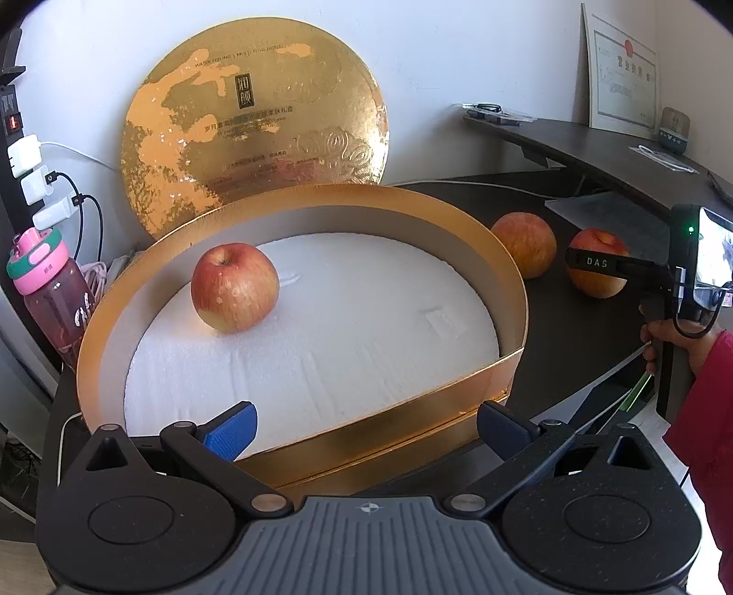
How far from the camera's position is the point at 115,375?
24.1 centimetres

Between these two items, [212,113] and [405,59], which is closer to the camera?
[212,113]

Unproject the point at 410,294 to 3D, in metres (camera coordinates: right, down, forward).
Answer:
(0.038, -0.027, 0.327)

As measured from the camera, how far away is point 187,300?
0.335 m

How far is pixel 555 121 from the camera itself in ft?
1.772

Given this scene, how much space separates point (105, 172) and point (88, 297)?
0.270 metres

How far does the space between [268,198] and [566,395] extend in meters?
0.376

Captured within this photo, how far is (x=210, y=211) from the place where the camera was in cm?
34.7

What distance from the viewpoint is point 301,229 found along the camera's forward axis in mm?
407

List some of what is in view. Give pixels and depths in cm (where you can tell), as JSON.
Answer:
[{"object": "round gold box", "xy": [512, 293], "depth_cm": 24.4}, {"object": "framed certificate", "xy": [623, 73]}, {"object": "pink water bottle", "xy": [50, 293]}, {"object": "white wall", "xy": [435, 60], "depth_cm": 43.9}]

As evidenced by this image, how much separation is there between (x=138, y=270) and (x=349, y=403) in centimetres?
25.4

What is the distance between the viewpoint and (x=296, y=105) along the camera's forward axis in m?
0.359

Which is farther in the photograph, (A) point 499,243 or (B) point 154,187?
(B) point 154,187

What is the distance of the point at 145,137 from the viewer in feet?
1.016

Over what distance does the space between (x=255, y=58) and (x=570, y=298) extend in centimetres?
48.1

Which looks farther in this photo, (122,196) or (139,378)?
(122,196)

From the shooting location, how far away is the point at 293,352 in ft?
0.918

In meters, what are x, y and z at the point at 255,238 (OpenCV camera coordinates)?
(-0.142, -0.103, 0.393)
